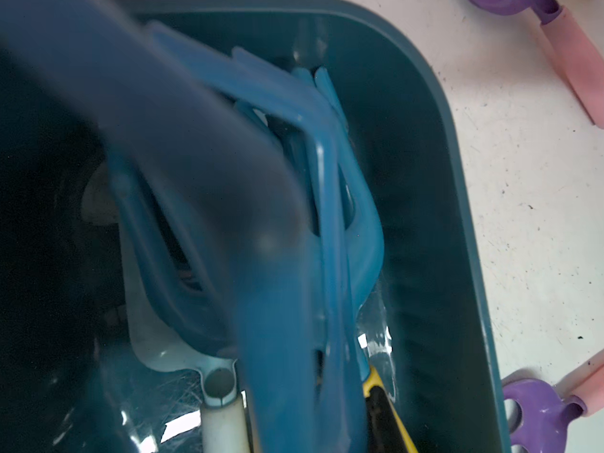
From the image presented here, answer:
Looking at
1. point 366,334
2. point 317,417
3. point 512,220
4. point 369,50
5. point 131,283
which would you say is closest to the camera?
point 317,417

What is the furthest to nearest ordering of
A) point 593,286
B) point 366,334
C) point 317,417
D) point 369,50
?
1. point 593,286
2. point 366,334
3. point 369,50
4. point 317,417

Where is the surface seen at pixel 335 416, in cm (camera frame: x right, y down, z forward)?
(0.8, 3.7, 6.7)

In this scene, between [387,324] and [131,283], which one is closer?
[131,283]

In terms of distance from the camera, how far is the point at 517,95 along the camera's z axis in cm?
20.8

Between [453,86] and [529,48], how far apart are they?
8.0 cm

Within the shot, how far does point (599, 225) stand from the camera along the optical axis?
0.24 m

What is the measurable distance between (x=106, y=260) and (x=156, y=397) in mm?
61

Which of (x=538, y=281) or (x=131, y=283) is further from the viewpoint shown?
(x=538, y=281)

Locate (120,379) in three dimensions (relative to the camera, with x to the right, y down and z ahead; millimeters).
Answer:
(-76, 62, 150)

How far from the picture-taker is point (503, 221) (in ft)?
0.68

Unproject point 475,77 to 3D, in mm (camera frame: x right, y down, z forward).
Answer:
(115, -93, 197)

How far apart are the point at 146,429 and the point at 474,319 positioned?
0.493 feet

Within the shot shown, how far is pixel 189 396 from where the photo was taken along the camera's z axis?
0.515 feet

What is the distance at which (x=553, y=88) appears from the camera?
0.718 ft

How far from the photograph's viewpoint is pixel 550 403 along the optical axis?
0.21m

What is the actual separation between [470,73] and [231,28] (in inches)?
6.62

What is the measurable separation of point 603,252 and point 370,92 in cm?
26.1

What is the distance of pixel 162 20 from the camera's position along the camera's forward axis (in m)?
0.09

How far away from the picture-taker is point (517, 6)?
0.624 ft

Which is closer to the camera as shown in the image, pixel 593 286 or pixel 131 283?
pixel 131 283

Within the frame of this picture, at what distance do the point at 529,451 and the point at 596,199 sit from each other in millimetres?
193

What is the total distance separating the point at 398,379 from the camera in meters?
0.18
